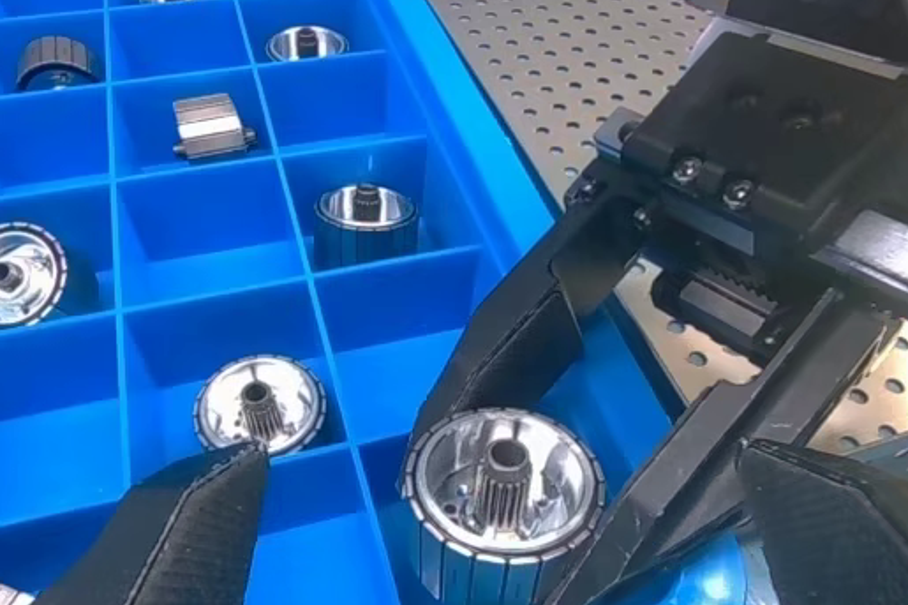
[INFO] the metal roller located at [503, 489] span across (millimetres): 37
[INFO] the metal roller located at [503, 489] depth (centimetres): 13.0
